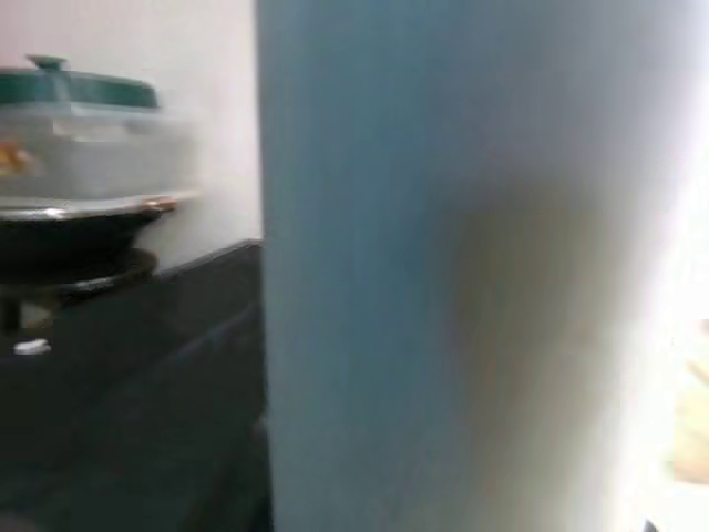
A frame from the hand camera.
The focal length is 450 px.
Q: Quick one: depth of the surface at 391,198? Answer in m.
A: It's about 0.052 m away.
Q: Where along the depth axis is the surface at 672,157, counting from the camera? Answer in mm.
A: Around 56 mm.
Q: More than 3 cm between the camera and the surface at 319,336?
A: Yes.
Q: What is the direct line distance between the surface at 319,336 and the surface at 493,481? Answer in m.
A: roughly 0.040 m
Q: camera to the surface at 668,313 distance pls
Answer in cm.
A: It's 6.5 cm away.
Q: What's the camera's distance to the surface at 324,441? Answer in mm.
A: I'd estimate 76 mm.
